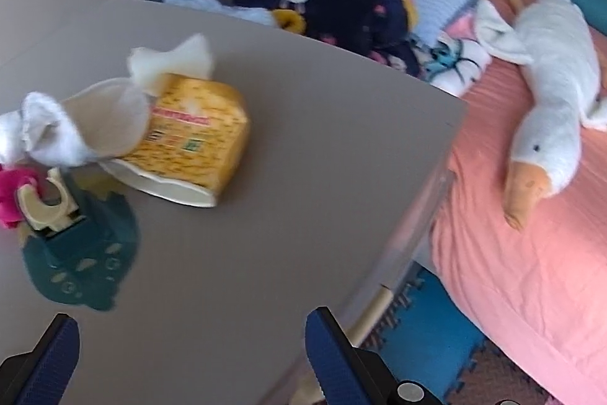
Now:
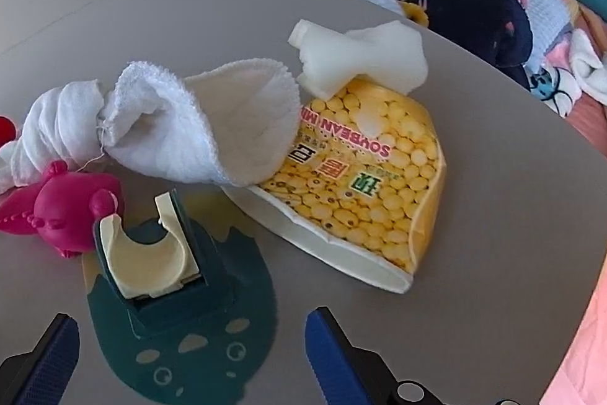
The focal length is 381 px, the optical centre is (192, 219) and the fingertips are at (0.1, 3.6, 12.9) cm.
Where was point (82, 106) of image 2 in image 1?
[10, 127]
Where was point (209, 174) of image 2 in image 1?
[87, 157]
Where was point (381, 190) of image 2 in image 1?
[203, 147]
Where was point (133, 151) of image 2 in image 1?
[46, 152]
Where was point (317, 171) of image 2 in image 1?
[162, 144]
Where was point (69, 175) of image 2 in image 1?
[4, 170]
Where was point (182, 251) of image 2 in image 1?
[65, 197]
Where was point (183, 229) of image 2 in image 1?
[69, 187]
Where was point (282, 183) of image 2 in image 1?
[137, 155]
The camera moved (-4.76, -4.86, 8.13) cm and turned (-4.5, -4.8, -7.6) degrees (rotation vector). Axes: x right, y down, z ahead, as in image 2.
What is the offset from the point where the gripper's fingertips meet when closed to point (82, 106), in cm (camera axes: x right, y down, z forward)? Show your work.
In image 1: (10, 127)
Lens distortion: too large to triangulate
Depth ≈ 16.9 cm
Right of the camera ≈ -5.2 cm
Down from the camera ≈ -5.3 cm
Offset = (right, down, depth) - fingertips = (-5.2, -5.3, 16.9) - (0.1, 3.6, 12.9) = (-5.3, -8.9, 4.0) cm
Would closing now pinch that exact spot? no
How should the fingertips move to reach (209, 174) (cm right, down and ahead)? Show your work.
In image 1: (87, 157)
Lens distortion: too large to triangulate
Depth ≈ 14.4 cm
Right of the camera = (x - centre x) · depth / focal length = (209 - 192) · 14.4 / 381 = 0.6 cm
Down from the camera = (y - centre y) · depth / focal length = (174 - 219) · 14.4 / 381 = -1.7 cm
Offset = (right, down, depth) - fingertips = (0.6, -1.7, 14.4) - (0.1, 3.6, 12.9) = (0.5, -5.3, 1.5) cm
Would closing now pinch that exact spot? no
